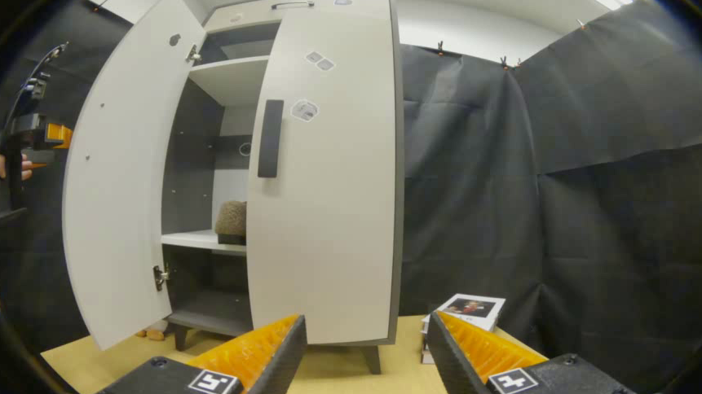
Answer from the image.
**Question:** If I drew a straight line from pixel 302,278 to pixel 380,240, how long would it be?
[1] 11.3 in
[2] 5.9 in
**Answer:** 2

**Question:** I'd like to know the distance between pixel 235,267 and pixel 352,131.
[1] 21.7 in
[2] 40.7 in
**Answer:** 1

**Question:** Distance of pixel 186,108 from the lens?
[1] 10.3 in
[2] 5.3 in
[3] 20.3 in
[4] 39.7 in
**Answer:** 3

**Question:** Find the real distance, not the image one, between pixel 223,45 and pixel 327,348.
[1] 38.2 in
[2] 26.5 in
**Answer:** 1

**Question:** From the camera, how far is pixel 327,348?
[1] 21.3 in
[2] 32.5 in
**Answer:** 1

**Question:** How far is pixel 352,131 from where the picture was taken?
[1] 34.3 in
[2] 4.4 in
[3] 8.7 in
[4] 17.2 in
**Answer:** 4

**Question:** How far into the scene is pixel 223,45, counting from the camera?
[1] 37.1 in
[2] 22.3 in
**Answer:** 2

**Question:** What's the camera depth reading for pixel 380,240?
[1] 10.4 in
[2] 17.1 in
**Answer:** 2

